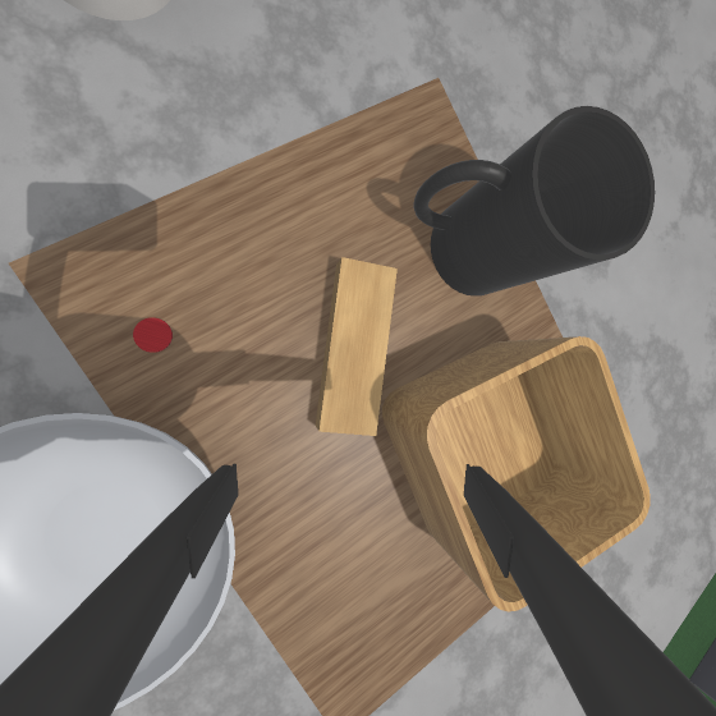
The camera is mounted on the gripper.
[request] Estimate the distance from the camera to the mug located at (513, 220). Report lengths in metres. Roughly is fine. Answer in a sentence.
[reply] The mug located at (513, 220) has a depth from the camera of 0.19 m.
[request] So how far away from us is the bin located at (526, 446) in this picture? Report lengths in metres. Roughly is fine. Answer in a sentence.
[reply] The distance from the camera to the bin located at (526, 446) is 0.30 m.
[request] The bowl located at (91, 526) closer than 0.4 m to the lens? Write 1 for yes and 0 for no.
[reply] 1
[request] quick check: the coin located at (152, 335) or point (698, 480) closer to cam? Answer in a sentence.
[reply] Comparing how far the coin located at (152, 335) and point (698, 480) are from the camera, the nearer is the coin located at (152, 335).
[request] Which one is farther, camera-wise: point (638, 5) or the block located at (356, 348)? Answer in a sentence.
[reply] Between the block located at (356, 348) and point (638, 5), the one that lies farther from the camera is point (638, 5).
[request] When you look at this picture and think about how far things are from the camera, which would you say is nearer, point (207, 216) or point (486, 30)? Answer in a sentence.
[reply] Out of point (207, 216) and point (486, 30), closest to the camera is point (207, 216).
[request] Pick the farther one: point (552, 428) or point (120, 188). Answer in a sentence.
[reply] Looking at point (552, 428) and point (120, 188), the one further back is point (552, 428).
